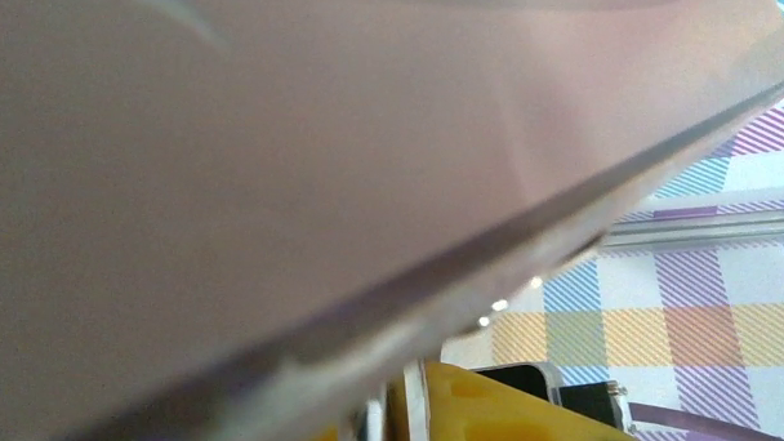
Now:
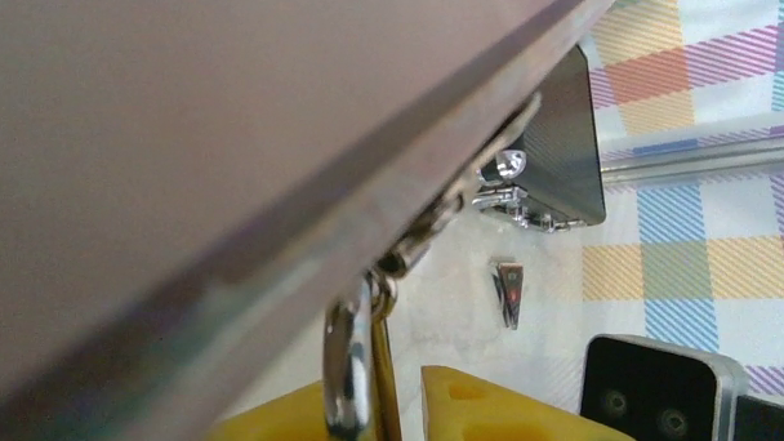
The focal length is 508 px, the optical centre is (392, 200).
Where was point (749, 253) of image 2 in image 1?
[638, 324]
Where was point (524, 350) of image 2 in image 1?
hidden
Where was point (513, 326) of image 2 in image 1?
hidden
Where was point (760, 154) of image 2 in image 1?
[645, 234]
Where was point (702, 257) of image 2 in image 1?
[598, 326]
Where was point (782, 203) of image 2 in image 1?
[663, 278]
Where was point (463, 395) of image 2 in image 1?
on the gripper
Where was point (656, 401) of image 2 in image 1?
out of view
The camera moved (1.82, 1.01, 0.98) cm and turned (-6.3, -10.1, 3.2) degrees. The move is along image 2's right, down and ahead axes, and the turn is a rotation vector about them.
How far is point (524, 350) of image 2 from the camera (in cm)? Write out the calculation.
In image 1: hidden, so can't triangulate
Depth by eye ≈ 49.6 cm
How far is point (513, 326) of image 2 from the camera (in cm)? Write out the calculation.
In image 1: hidden, so can't triangulate
Depth by eye ≈ 46.6 cm
